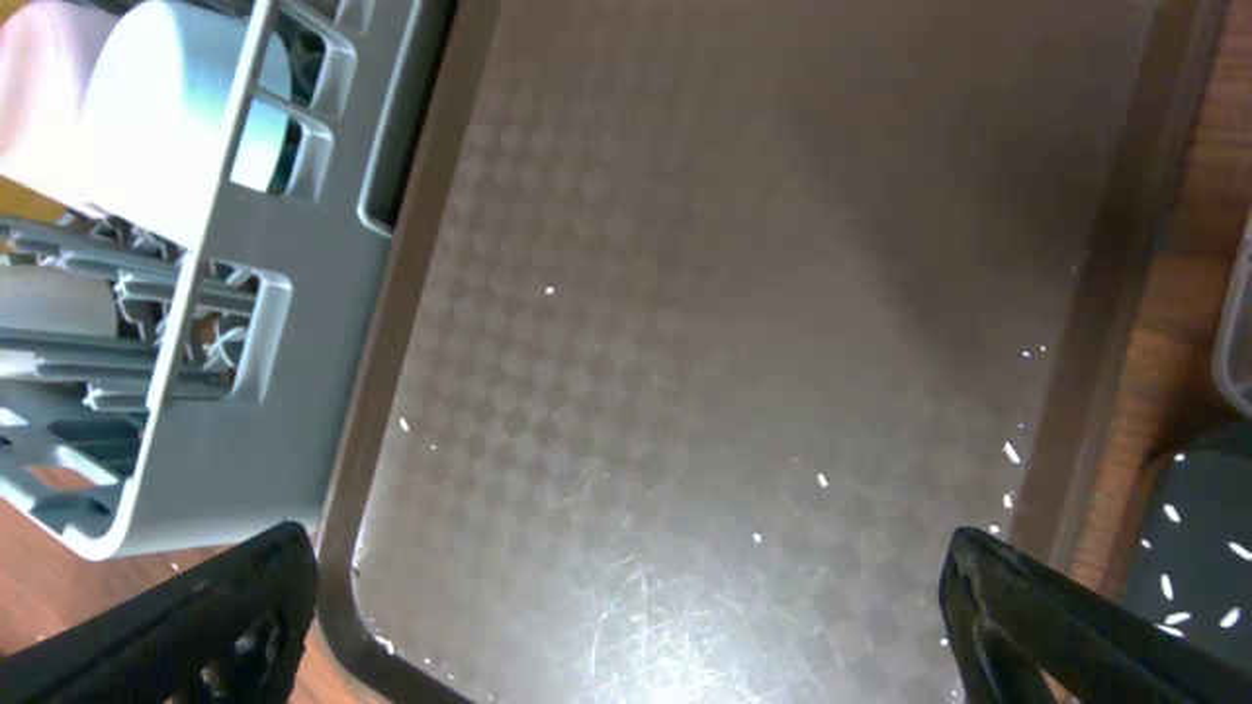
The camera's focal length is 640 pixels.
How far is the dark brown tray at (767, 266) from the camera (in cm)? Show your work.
True span ≈ 30.9 cm
Opposite edges: (366, 351), (1119, 351)
Apparent span = 1119 − 366 = 753 px
Distance = focal length × true span ÷ apparent span = 640 × 30.9 ÷ 753 = 26.3 cm
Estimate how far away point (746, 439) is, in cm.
24.8
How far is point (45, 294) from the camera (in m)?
0.373
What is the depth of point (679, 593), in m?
0.253
